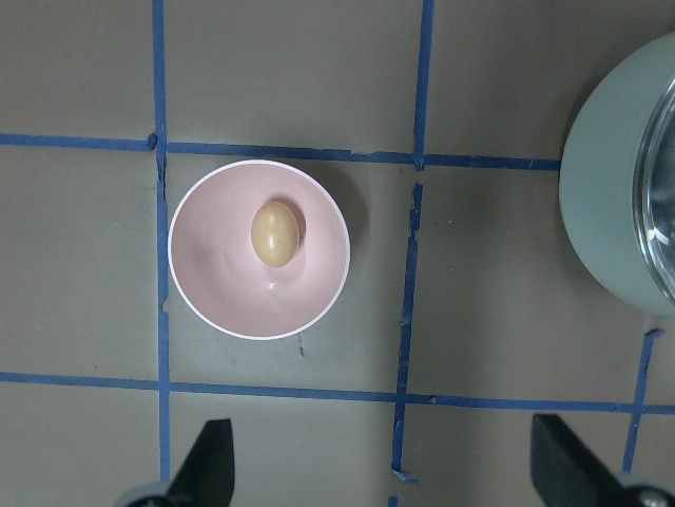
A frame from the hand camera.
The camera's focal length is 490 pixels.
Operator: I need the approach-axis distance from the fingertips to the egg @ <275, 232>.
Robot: About 27.3 cm
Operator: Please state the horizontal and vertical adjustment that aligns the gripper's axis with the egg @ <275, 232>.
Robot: Left: 6.9 cm, then up: 4.8 cm
